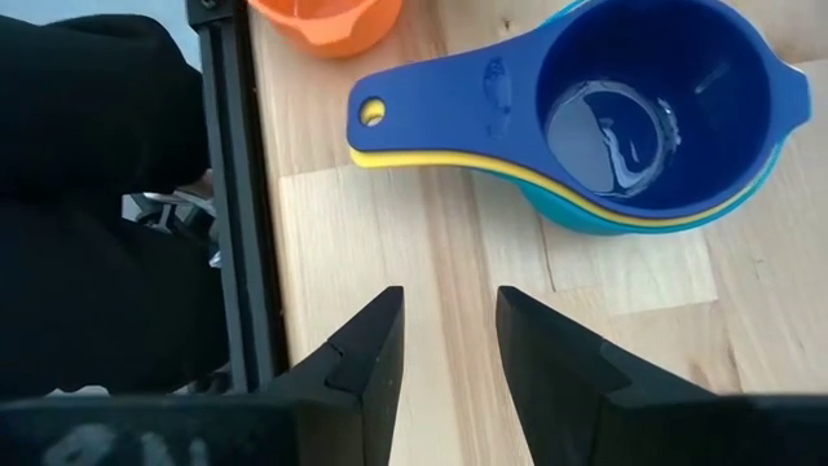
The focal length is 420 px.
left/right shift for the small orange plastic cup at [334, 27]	4.2 centimeters left.
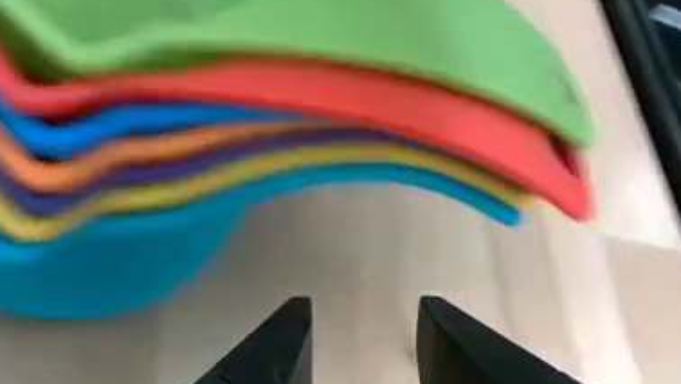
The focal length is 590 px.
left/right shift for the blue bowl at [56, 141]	4.4 centimeters left.
